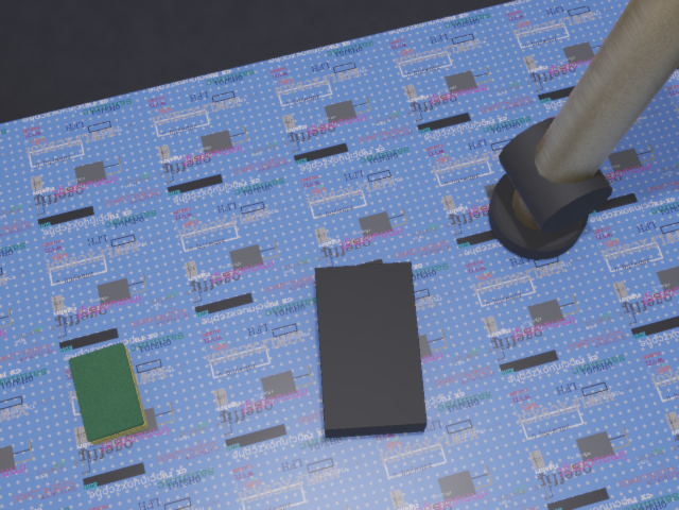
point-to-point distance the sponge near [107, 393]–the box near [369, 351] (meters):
0.275
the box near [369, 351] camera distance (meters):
0.983
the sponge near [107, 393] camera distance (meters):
0.987
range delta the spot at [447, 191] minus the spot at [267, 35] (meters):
-1.191
